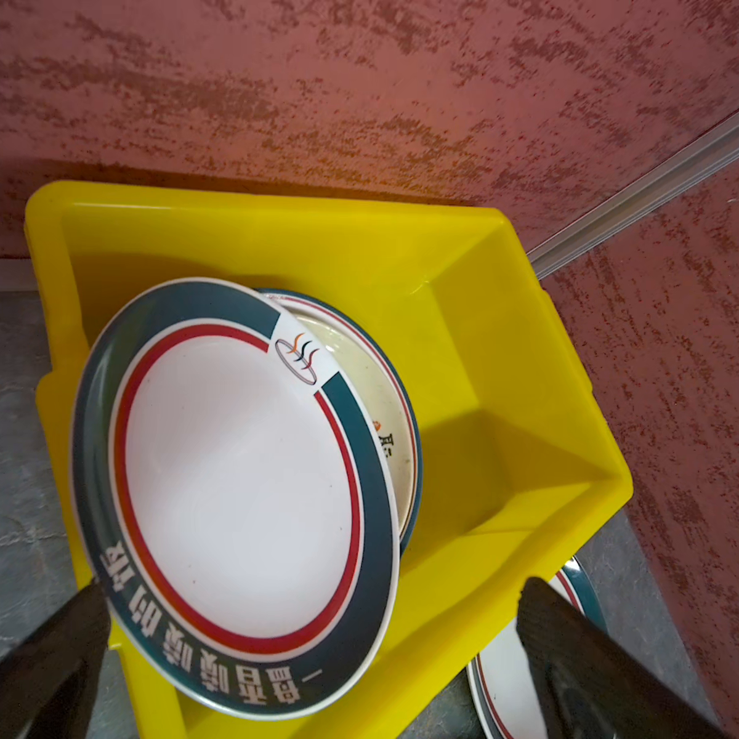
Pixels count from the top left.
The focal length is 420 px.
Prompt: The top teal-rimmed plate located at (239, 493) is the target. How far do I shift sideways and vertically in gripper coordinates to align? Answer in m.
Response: left: 0.03; down: 0.05

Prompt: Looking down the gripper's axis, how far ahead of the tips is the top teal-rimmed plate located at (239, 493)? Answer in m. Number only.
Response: 0.08

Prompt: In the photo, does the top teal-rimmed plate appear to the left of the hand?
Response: yep

